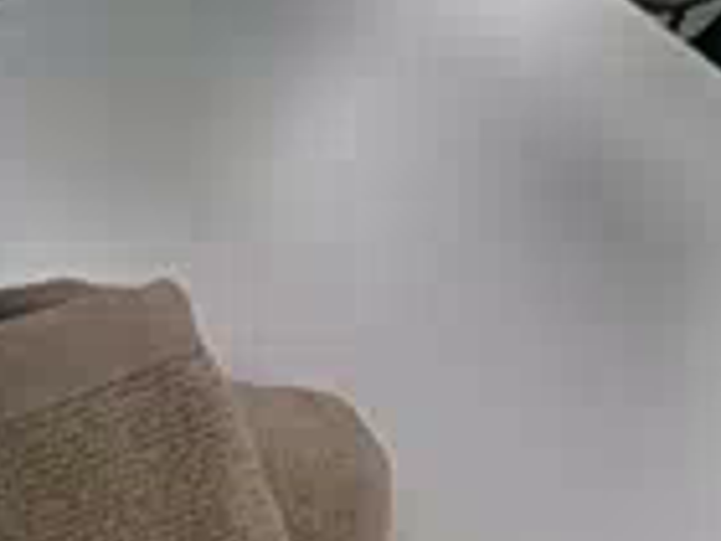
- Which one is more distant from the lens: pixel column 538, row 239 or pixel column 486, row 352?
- Pixel column 538, row 239
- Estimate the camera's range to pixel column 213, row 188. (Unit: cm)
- Around 40.5 centimeters
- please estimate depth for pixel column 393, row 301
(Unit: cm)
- Around 41.0 centimeters
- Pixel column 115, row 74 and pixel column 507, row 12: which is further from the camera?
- Pixel column 507, row 12
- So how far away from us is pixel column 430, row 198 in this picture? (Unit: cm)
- Around 46.7 centimeters
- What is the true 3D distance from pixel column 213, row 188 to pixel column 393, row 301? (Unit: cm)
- Around 7.7 centimeters
